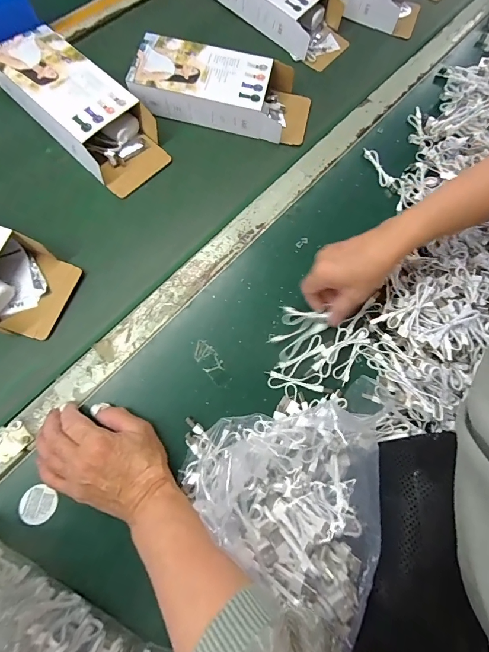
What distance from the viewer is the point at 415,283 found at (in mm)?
406

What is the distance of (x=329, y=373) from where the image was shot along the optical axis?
15.81 inches

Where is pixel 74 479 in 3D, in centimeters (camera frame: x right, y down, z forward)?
(-15.1, 13.4, 35.3)

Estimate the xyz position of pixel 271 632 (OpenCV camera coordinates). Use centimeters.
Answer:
(2.0, 17.4, 22.1)

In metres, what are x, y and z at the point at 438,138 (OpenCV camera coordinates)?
(0.300, -0.291, 0.444)

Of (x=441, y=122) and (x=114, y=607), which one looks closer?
(x=114, y=607)

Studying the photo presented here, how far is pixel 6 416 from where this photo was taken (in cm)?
40.9

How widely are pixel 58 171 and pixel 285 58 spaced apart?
16.13 inches

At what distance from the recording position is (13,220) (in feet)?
1.465

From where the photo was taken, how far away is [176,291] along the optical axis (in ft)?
1.416

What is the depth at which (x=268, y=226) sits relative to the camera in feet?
1.457

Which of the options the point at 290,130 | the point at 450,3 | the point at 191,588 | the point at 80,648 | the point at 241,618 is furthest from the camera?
the point at 450,3

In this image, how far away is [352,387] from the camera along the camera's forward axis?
396 mm

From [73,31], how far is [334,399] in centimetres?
67.6

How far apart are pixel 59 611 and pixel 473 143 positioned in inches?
26.91

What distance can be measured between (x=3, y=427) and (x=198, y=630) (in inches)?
11.37

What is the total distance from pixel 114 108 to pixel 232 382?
0.388 meters

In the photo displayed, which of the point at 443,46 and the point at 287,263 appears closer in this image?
the point at 287,263

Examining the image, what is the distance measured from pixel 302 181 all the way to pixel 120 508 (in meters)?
0.442

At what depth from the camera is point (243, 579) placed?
27.7 cm

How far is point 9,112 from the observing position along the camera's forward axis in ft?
1.562

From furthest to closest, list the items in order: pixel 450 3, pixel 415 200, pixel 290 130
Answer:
pixel 450 3
pixel 290 130
pixel 415 200

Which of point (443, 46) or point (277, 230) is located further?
point (443, 46)
